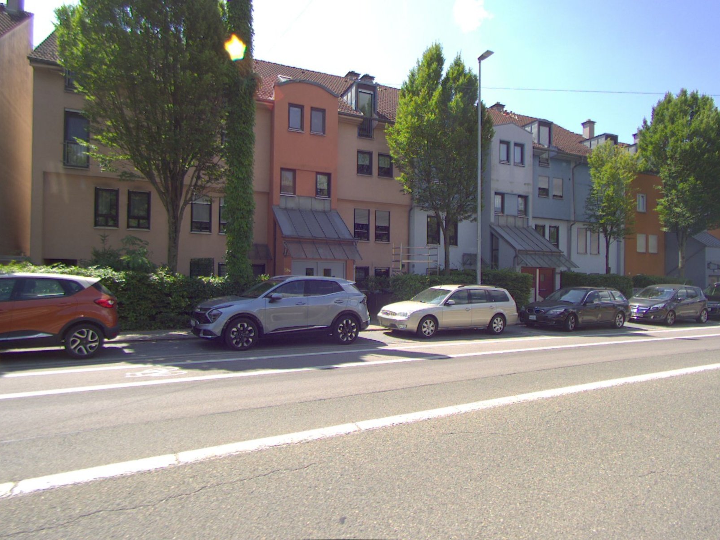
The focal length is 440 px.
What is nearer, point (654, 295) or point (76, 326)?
point (76, 326)

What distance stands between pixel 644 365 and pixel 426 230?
634 inches

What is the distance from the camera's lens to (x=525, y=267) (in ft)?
73.4

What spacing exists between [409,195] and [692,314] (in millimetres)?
13471

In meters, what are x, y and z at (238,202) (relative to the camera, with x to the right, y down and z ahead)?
(-3.75, -2.00, 13.56)

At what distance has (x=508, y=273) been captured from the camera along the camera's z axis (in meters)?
19.2

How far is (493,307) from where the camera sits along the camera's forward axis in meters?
14.0

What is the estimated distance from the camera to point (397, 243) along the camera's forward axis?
741 inches

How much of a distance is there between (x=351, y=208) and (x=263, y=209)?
14.2 feet

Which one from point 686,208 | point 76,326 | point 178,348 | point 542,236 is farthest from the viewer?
point 686,208

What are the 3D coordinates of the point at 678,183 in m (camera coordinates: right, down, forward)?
(18.49, -4.83, 26.32)

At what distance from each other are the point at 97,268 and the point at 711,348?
14921mm

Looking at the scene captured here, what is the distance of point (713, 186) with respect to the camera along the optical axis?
25681 mm

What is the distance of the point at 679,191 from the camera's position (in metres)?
26.3

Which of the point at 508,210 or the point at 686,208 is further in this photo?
the point at 686,208

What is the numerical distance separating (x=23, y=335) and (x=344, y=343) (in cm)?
656

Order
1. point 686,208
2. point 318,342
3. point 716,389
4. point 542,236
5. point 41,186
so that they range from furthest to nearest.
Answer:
point 686,208 → point 542,236 → point 41,186 → point 318,342 → point 716,389

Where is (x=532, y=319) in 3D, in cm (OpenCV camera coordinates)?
(609, 169, 1580)

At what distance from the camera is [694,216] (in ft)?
88.0

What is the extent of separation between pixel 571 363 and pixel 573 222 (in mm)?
22402

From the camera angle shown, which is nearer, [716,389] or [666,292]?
[716,389]

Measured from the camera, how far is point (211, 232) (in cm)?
1857

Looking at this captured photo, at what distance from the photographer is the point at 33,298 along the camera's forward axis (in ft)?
26.2
